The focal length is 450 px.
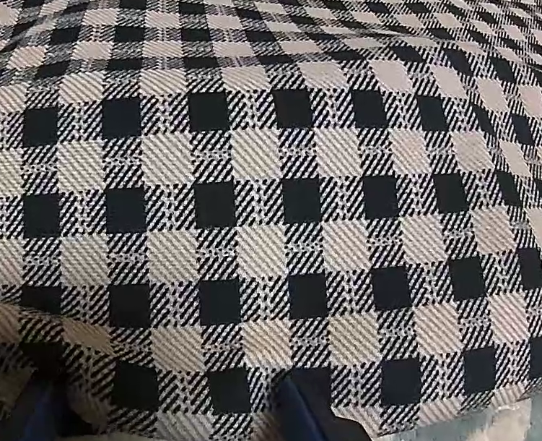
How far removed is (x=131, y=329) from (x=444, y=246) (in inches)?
3.91

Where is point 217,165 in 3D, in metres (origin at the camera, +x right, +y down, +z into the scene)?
(-0.015, -0.016, 0.130)

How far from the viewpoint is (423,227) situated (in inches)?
5.40

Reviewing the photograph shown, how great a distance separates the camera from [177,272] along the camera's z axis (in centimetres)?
11.9

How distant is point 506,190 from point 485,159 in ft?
0.044

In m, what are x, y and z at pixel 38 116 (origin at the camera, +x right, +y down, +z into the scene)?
(-0.073, -0.035, 0.127)

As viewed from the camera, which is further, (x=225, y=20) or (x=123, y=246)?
(x=225, y=20)

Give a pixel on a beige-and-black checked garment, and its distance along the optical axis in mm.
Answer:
[248,183], 130 mm

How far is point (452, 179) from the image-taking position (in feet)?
0.473

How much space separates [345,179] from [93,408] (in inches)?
3.92

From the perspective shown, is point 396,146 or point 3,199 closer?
point 3,199

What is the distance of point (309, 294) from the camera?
12.5cm

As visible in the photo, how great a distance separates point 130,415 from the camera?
0.353 feet

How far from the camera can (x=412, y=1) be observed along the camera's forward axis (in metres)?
0.233

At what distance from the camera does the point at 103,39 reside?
155 millimetres

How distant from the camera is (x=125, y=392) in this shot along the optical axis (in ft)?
0.353

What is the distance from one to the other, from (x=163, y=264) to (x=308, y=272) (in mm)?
41

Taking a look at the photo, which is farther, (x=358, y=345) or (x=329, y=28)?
(x=329, y=28)
